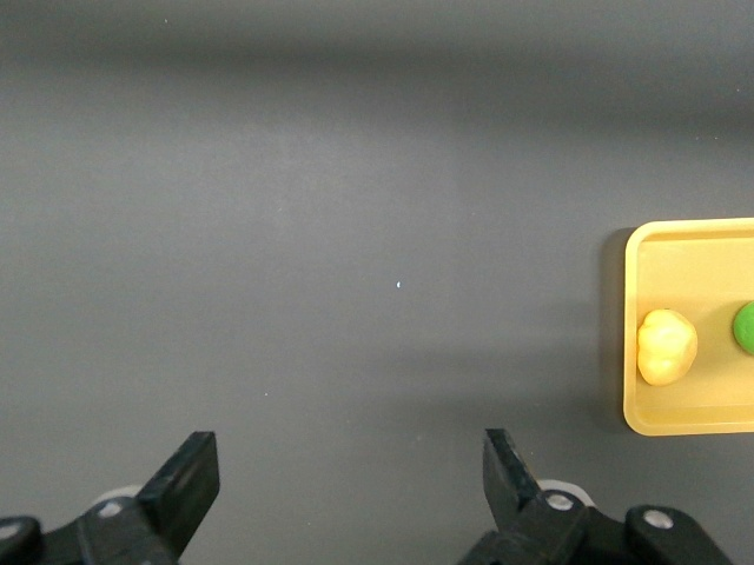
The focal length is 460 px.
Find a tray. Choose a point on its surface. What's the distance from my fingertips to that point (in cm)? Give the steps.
Where the fingertips would meet: pixel (352, 460), depth ≈ 16.4 cm
Tray: pixel (689, 267), depth ≈ 56.7 cm
Forward = object depth - fingertip depth = 56.7 - 16.4 = 40.3 cm
Right of the fingertips ≈ 39.8 cm
Down from the fingertips ≈ -8.7 cm
Straight-line distance = √(forward² + right² + down²) = √(40.3² + 39.8² + (-8.7)²) = 57.3 cm
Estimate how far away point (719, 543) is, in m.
0.60
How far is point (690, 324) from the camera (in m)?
0.54
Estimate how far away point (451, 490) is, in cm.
59.5
